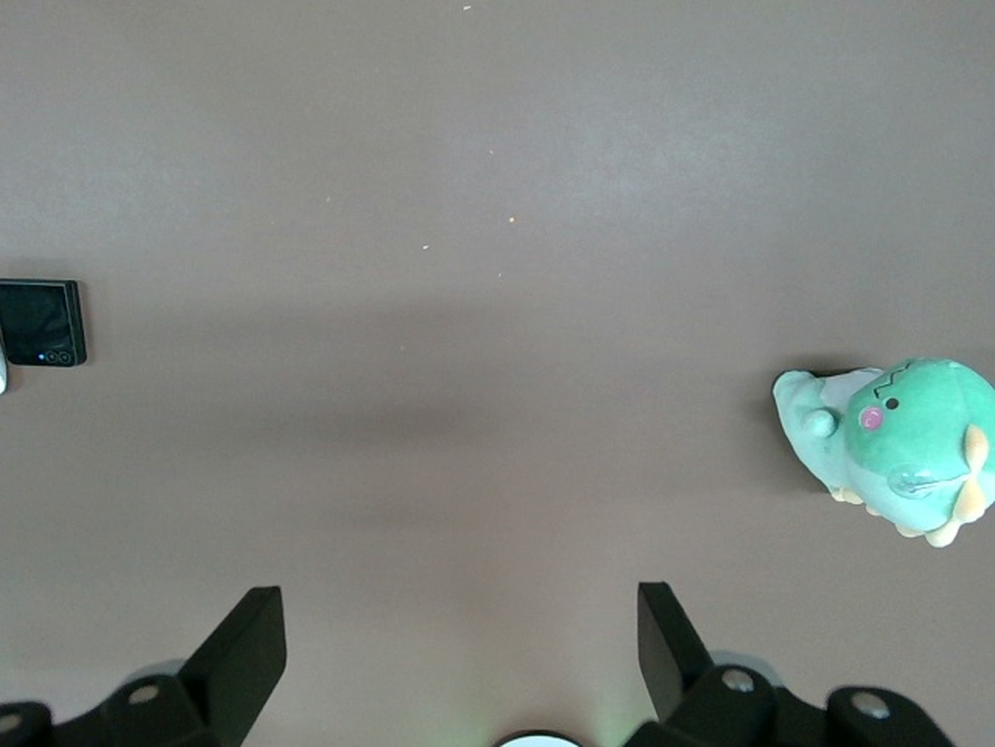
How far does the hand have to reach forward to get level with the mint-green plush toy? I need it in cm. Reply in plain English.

Moving straight along its axis, the tool tip reaches the level of the mint-green plush toy after 24.5 centimeters.

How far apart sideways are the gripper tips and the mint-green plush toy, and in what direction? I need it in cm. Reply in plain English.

The arm's lateral step to align the jaws with the mint-green plush toy is 28.4 centimeters to the right.

